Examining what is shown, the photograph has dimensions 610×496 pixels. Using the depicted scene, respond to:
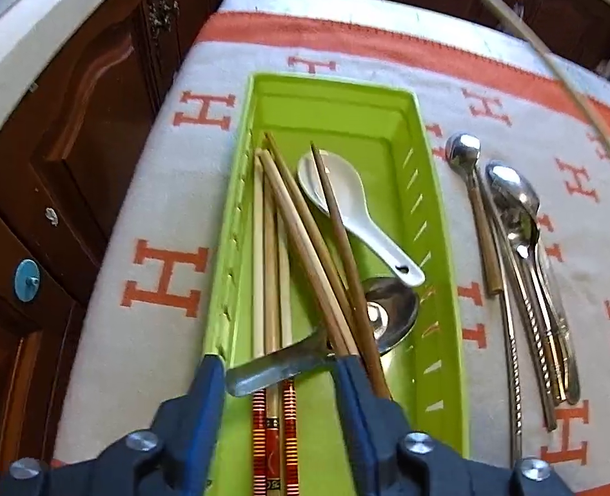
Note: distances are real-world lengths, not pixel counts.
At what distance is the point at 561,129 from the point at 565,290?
0.216 m

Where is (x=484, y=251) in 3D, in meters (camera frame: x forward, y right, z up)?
(0.259, 0.127, -0.002)

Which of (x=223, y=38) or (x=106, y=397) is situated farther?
(x=223, y=38)

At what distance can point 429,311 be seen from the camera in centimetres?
20.7

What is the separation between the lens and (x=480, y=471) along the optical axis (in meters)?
0.073

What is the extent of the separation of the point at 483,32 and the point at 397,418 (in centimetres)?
56.8

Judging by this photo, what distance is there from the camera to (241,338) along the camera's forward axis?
208 mm

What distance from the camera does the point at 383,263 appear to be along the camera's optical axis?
0.221m

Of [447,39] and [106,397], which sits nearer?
[106,397]

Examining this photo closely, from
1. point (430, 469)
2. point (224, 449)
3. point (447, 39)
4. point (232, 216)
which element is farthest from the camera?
point (447, 39)

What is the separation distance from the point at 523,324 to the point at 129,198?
0.284m

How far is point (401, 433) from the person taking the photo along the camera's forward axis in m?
0.086

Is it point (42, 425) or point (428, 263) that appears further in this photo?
point (42, 425)

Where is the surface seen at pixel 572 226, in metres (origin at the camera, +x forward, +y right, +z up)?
(0.291, 0.237, 0.022)

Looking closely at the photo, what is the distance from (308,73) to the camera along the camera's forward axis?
0.343 metres

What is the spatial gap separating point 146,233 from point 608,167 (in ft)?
1.548

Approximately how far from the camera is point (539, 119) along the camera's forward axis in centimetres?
36.5

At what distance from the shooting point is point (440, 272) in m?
0.204

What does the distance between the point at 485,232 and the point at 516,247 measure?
2.9 centimetres

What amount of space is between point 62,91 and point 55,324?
0.755 ft

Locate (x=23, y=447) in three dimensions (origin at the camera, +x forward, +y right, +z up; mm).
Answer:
(258, -254, -181)

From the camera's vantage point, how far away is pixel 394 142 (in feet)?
0.963

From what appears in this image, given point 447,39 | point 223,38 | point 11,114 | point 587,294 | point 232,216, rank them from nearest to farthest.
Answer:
point 232,216 < point 11,114 < point 587,294 < point 223,38 < point 447,39
